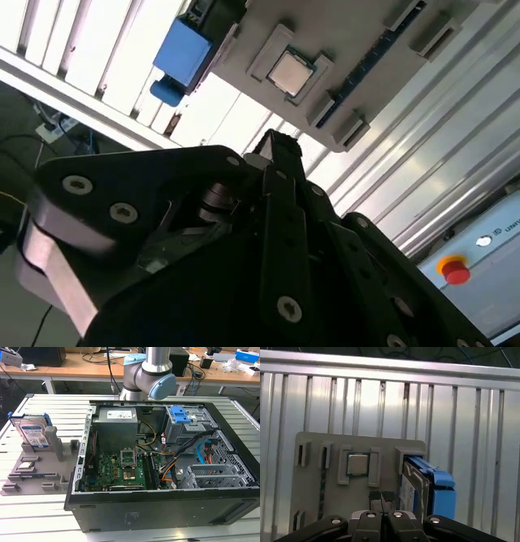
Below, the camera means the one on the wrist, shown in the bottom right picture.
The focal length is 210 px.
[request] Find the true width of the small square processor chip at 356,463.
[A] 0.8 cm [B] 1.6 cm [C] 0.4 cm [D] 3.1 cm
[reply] D
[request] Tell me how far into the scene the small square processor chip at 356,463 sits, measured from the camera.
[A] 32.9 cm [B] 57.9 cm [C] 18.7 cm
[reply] A
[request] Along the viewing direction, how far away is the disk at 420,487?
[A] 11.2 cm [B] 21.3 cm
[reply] B
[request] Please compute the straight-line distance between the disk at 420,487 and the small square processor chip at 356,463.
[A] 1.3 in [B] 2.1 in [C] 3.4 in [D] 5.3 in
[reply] D
